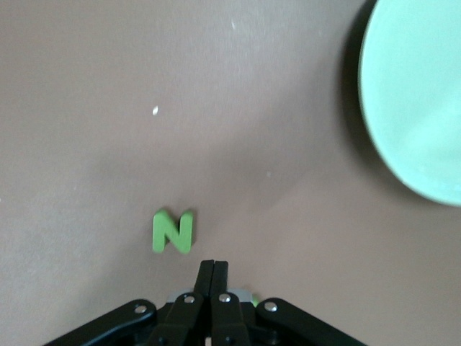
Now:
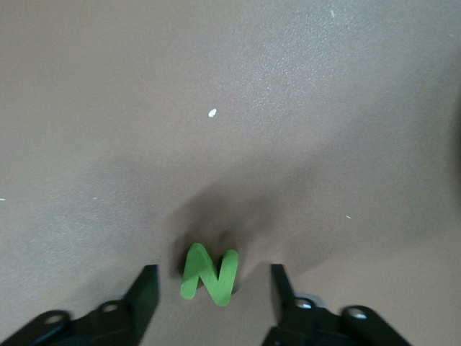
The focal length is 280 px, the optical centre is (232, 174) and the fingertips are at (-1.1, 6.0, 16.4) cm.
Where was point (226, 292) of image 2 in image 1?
[187, 243]
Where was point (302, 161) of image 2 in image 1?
[229, 139]
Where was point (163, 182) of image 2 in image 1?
[126, 168]
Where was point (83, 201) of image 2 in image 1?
[65, 192]
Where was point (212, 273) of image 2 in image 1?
[174, 231]
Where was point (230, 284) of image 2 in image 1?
[188, 236]
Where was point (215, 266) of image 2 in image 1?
[176, 226]
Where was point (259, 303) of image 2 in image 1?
[213, 246]
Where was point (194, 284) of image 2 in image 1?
[162, 241]
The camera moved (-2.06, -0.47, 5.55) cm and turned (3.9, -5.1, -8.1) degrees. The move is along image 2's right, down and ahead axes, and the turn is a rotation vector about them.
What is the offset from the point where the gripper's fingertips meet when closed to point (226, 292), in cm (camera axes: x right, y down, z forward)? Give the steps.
Match in image 1: (187, 243)
Lens distortion: small
Without the rotation = (187, 243) rotated by (-3.9, 5.1, 8.1) degrees = (201, 257)
Disparity in y = 257 - 292 = -35 px
Pixels from centre = 257 - 174 = 83 px
Depth = (focal length * move down - pixels from centre * move ahead) / disparity = (280 * (-0.47) - 83 * 5.55) / (-35) = (-131.6 - 460.65) / (-35) = -592.25 / (-35) = 16.9 cm
Right of the camera = (x - centre x) * depth / focal length = (226 - 232) * 16.9 / 280 = -0.4 cm
Down from the camera = (y - centre y) * depth / focal length = (292 - 174) * 16.9 / 280 = 7.1 cm
Offset = (right, down, depth) - fingertips = (-0.4, 7.1, 16.9) - (-1.1, 6.0, 16.4) = (0.7, 1.1, 0.5) cm
Between the fingers? maybe
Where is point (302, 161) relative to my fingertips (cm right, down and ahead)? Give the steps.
Match in image 1: (229, 139)
Lens distortion: small
Without the rotation = (229, 139) rotated by (-3.9, 5.1, 8.1) degrees = (257, 160)
Disparity in x = 257 - 302 = -45 px
Pixels from centre = 257 - 232 = 25 px
Depth = (focal length * move right - pixels from centre * move ahead) / disparity = (280 * (-2.06) - 25 * 5.55) / (-45) = (-576.8 - 138.75) / (-45) = -715.55 / (-45) = 15.9 cm
Right of the camera = (x - centre x) * depth / focal length = (302 - 232) * 15.9 / 280 = 4.0 cm
Down from the camera = (y - centre y) * depth / focal length = (161 - 174) * 15.9 / 280 = -0.7 cm
Offset = (right, down, depth) - fingertips = (4.0, -0.7, 15.9) - (-1.1, 6.0, 16.4) = (5.1, -6.7, -0.5) cm
Between the fingers? no
